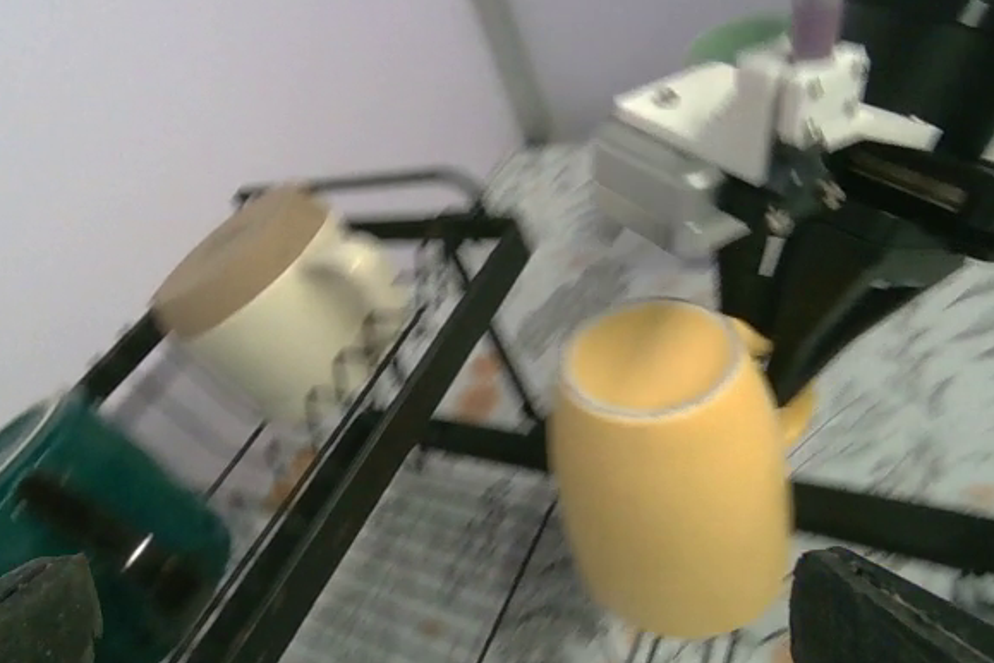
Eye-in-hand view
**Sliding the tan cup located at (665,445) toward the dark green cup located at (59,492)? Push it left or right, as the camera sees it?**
Left.

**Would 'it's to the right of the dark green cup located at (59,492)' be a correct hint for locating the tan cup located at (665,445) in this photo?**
Yes.

